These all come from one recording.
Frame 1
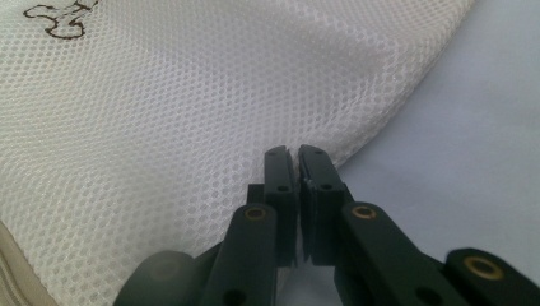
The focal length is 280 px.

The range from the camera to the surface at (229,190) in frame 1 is 9.8 centimeters.
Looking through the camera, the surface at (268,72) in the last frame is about 13.3 centimeters away.
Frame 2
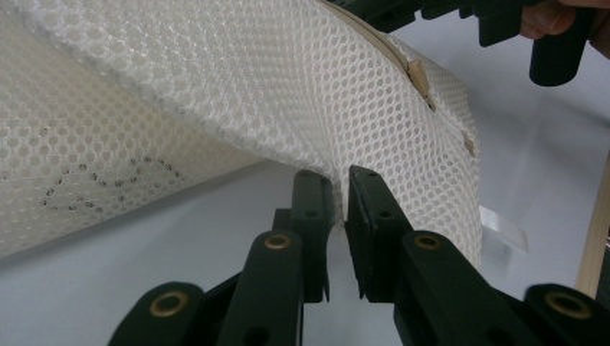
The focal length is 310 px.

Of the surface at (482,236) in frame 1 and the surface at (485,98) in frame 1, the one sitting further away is the surface at (485,98) in frame 1.
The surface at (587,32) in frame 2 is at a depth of 17.4 centimeters.
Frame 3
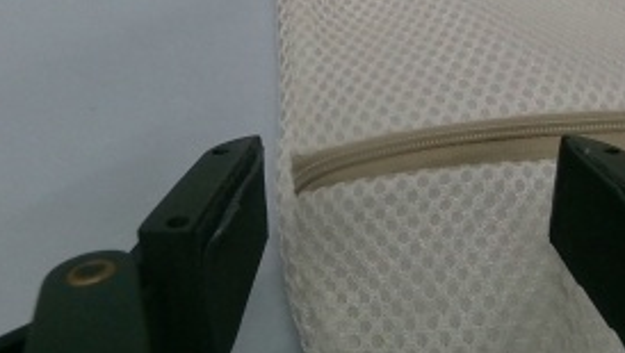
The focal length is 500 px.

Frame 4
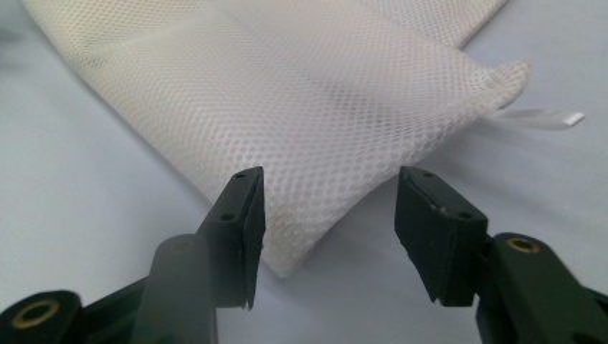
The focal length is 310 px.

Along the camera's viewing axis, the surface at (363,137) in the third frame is 13.1 centimeters out.
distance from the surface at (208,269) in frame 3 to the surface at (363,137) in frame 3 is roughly 7.0 centimeters
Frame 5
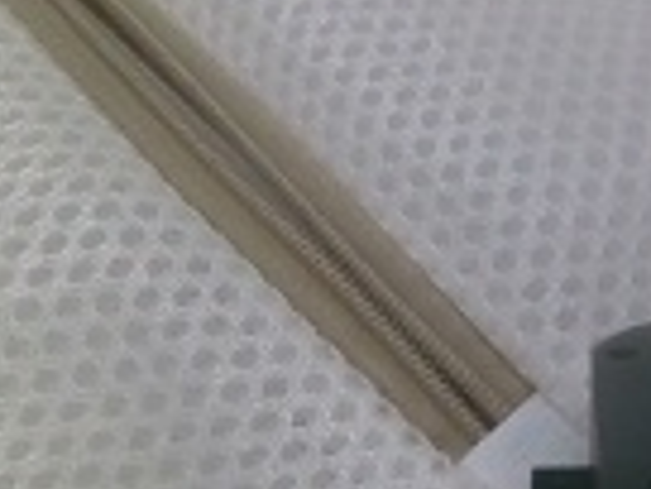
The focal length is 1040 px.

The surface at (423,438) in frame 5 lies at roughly 9.4 centimeters from the camera.
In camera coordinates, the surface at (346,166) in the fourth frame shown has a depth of 13.2 centimeters.
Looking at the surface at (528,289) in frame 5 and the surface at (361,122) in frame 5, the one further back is the surface at (361,122) in frame 5.
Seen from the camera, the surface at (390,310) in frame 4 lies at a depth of 12.7 centimeters.
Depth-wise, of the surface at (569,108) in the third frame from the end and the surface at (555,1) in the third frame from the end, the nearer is the surface at (569,108) in the third frame from the end.
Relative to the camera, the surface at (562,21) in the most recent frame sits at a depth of 14.5 centimeters.
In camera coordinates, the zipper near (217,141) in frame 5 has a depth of 12.8 centimeters.
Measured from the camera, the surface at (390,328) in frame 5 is 10.3 centimeters away.
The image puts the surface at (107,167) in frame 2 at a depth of 10.5 centimeters.
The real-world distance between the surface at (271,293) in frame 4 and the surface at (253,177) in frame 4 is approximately 6.6 centimeters.
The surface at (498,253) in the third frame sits 11.0 centimeters from the camera.
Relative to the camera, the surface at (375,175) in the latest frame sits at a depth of 11.8 centimeters.
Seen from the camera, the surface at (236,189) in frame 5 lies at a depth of 12.0 centimeters.
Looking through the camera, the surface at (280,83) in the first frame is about 12.9 centimeters away.
